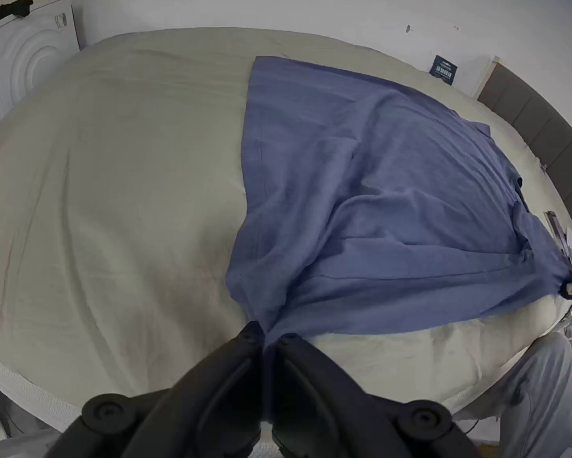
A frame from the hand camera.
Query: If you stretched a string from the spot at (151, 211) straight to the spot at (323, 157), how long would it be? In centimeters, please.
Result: About 16.5 cm.
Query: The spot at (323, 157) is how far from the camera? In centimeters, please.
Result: Estimated at 21.5 cm.
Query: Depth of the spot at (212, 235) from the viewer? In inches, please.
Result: Approximately 6.4 in.
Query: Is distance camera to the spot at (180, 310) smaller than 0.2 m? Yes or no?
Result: Yes
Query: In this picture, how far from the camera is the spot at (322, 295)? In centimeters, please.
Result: Around 15.2 cm.
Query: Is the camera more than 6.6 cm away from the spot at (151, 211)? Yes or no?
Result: Yes
